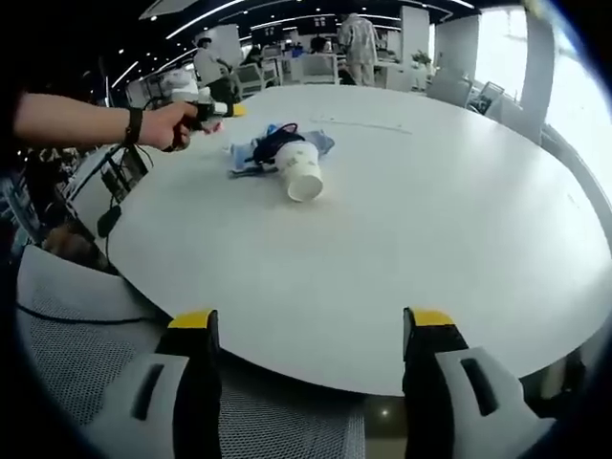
**Compare the surface at (397, 338) with the surface at (185, 288): which one is closer to the camera?**
Weighing the surface at (397, 338) against the surface at (185, 288) for camera distance, the nearer is the surface at (397, 338).

**Distance, the surface at (463, 136) to the surface at (185, 288)?**
In the real scene, the surface at (463, 136) and the surface at (185, 288) are separated by 80 cm, point to point.

**Between the surface at (428, 330) and the surface at (463, 136), which is nearer the lens?**
The nearer to the camera, of the surface at (463, 136) and the surface at (428, 330), is the surface at (428, 330).

**Find the distance between the surface at (438, 85) and the camera.**
The distance from the camera to the surface at (438, 85) comes out to 139 cm.

**How much is the distance from the surface at (397, 338) to the surface at (437, 309)?**
The direct distance between the surface at (397, 338) and the surface at (437, 309) works out to 6 cm.

**how far away is the surface at (233, 361) from the camera in this shot**
In camera coordinates, the surface at (233, 361) has a depth of 17 cm.

